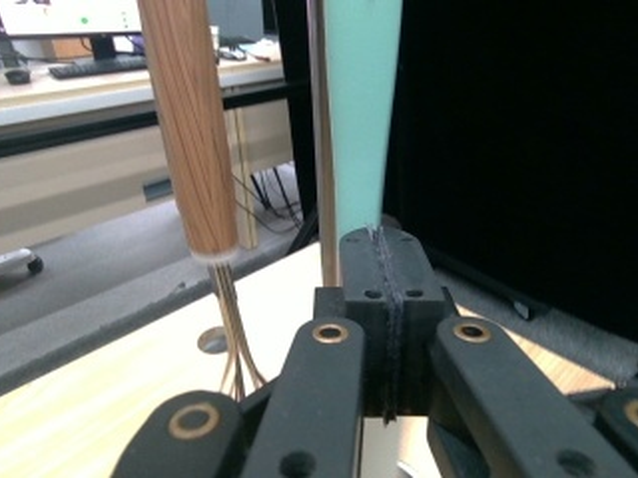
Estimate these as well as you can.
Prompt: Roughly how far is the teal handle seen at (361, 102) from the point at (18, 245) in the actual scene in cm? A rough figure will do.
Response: 147

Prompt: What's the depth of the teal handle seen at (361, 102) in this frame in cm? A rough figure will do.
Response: 9

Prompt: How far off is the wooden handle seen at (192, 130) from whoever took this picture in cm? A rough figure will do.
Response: 12

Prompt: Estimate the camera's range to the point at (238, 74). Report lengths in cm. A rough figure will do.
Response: 146

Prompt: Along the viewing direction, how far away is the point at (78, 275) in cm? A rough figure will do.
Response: 169

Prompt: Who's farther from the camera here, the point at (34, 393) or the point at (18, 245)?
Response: point at (18, 245)

